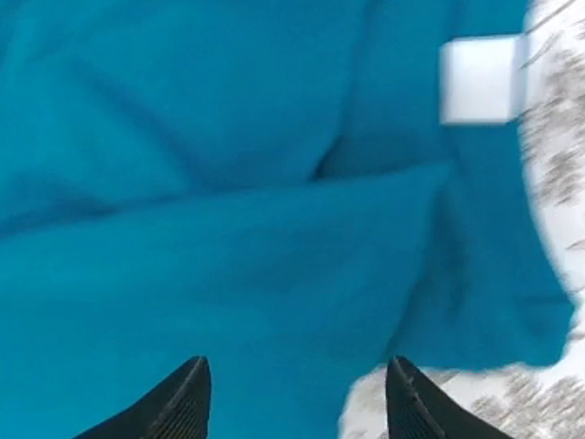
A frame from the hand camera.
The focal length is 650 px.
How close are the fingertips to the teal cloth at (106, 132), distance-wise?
0.130 meters.
